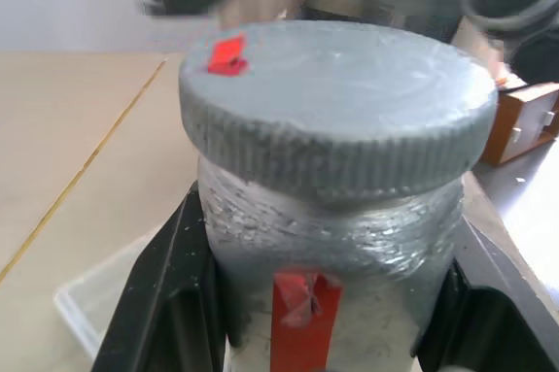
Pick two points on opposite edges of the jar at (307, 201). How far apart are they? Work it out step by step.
True size ~ 4.1 cm
Opposite edges: (201, 201), (460, 201)
Size in pixels = 460 - 201 = 259 px
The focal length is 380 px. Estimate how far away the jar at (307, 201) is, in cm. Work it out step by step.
Depth = focal length * true size / size in pixels = 380 * 4.1 / 259 = 6.0 cm
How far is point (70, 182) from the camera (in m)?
0.357
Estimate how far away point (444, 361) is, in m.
0.066
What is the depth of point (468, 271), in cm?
6.2
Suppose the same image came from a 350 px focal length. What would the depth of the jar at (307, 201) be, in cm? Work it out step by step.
Depth = focal length * true size / size in pixels = 350 * 4.1 / 259 = 5.5 cm
